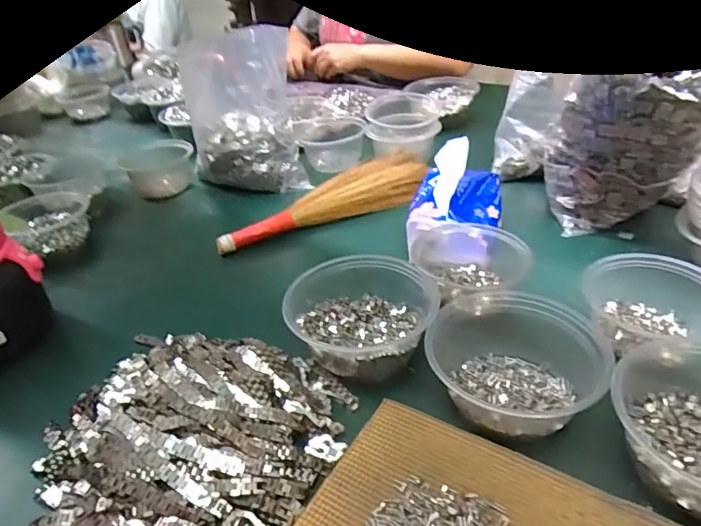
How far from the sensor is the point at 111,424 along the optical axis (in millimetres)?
370

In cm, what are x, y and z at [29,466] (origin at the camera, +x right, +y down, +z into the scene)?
(-25.3, 16.0, 40.5)

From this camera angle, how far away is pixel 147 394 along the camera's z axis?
380 millimetres

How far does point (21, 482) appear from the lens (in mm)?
395

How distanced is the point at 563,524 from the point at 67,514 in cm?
33.1

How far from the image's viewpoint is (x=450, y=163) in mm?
596

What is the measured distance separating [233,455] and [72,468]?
11.7cm

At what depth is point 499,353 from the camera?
0.463 m

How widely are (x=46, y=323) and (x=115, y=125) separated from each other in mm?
652

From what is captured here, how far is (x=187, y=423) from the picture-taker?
36.2cm

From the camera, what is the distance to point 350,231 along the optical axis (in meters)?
0.689

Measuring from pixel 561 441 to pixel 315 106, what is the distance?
767 mm

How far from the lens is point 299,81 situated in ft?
3.858

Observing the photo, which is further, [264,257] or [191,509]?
[264,257]

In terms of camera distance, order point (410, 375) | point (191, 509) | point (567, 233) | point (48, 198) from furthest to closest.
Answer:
point (48, 198), point (567, 233), point (410, 375), point (191, 509)

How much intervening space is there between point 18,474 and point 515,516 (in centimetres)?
37.4

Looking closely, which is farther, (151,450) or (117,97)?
(117,97)

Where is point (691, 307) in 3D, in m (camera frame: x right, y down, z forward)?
(0.305, 0.040, 0.459)

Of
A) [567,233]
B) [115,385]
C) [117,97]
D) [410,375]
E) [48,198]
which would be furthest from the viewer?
[117,97]

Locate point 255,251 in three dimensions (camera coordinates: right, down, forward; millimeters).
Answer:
(-124, -16, 667)

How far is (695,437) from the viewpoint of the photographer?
0.358 metres

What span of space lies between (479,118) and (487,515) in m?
0.709

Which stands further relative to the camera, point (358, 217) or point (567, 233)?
point (358, 217)
